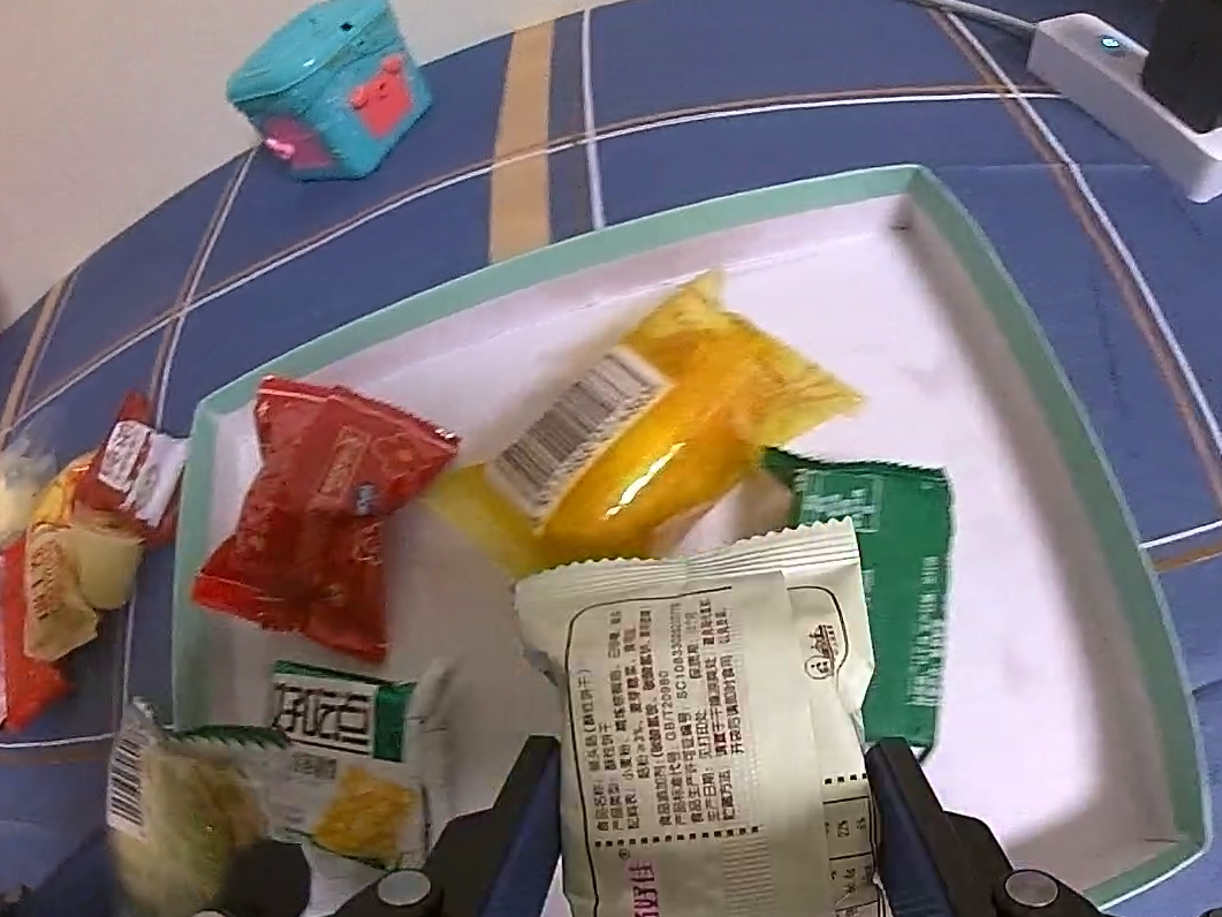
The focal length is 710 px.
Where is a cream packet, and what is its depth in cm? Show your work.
Location: (713, 770)
Opposite edges: (562, 793), (862, 761)
Apparent span = √((862 − 562)² + (793 − 761)²) = 302 px
Real span ≈ 4.9 cm
Depth = focal length × real span ÷ apparent span = 710 × 4.9 ÷ 302 = 11.5 cm
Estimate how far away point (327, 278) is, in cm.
27.9
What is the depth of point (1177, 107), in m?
0.213
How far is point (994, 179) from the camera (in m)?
0.246
